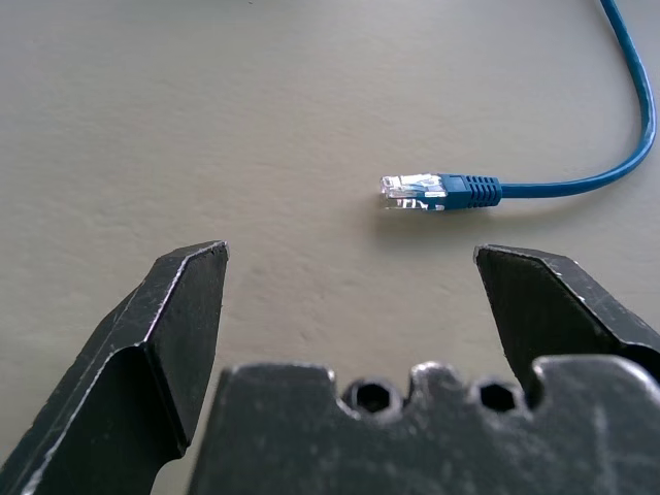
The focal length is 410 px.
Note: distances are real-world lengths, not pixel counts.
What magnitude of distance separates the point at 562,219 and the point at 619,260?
0.025 m

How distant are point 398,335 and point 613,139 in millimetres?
138

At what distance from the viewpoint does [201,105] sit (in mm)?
166

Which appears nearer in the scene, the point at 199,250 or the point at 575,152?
the point at 199,250

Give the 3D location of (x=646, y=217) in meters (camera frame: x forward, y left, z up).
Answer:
(0.161, -0.129, 0.013)

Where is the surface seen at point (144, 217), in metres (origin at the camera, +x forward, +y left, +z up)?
(0.141, 0.062, 0.011)

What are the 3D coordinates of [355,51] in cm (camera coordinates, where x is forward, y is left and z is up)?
(18.8, -1.4, 9.2)

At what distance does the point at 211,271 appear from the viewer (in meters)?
0.090

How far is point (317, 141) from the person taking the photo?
164 millimetres

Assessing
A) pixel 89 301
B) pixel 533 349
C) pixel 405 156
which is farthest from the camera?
pixel 405 156

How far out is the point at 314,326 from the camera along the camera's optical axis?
129mm

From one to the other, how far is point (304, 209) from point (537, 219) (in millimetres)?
90

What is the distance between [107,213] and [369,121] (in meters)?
0.107

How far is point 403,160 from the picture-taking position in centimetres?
16.3

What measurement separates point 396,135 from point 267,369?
0.135 meters

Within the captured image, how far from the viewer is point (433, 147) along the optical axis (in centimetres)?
16.6

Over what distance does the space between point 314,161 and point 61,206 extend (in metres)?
0.092

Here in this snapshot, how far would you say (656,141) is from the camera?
0.586 ft

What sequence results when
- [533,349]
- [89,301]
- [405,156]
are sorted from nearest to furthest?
[533,349]
[89,301]
[405,156]

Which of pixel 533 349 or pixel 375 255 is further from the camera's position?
pixel 375 255

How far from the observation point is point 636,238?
0.156m

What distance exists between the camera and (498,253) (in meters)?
0.091

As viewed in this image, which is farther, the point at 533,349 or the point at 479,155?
the point at 479,155
